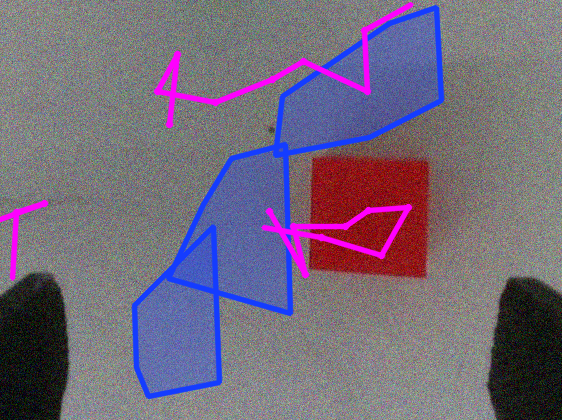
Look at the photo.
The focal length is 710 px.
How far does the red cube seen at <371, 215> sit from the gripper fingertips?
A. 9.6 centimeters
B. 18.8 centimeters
B

